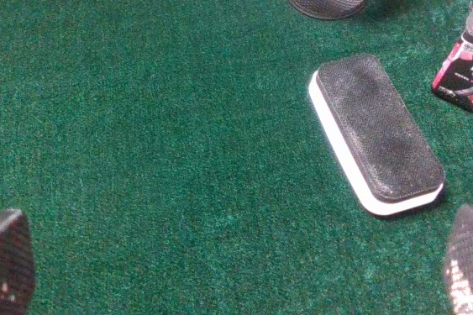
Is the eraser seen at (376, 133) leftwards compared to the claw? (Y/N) N.
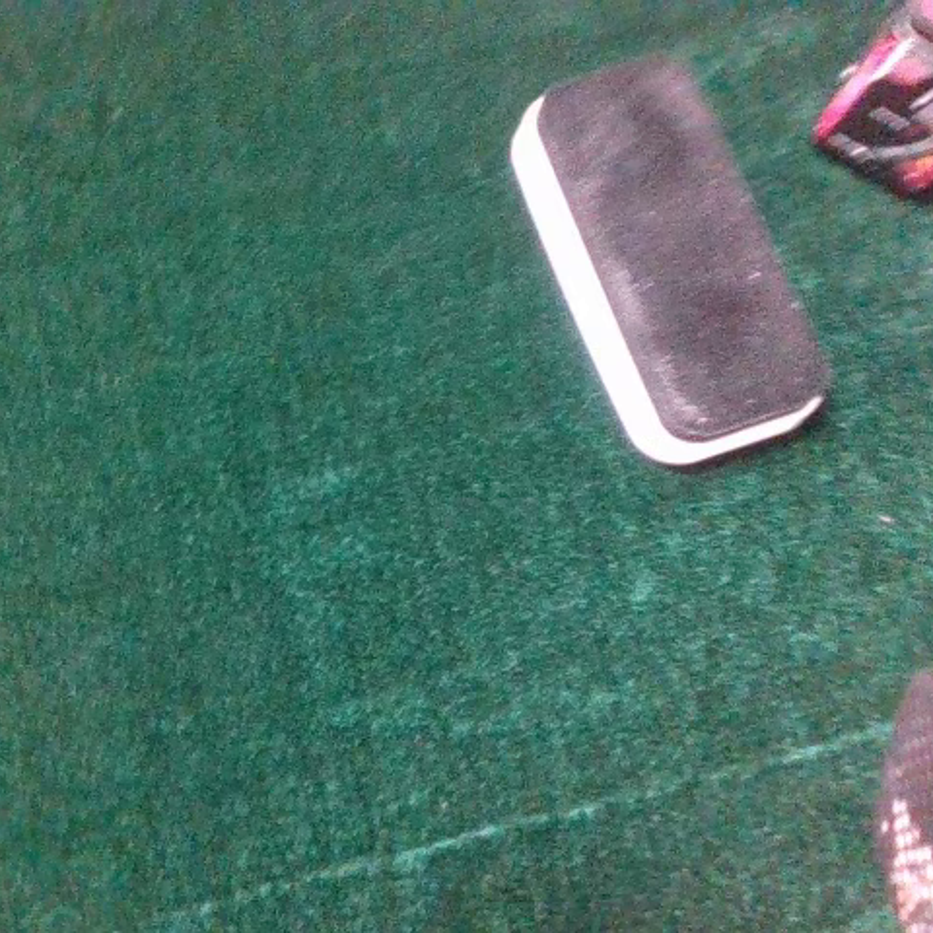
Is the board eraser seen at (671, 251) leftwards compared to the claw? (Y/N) N.
